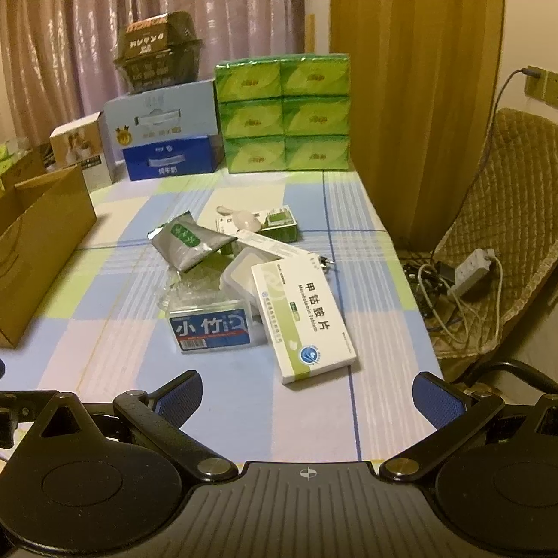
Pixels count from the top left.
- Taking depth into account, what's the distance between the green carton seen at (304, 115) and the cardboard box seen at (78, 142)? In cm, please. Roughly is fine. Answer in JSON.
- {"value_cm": 53}
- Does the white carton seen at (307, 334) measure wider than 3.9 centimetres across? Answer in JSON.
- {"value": true}
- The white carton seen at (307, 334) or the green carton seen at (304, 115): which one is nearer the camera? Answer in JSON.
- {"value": "white carton"}
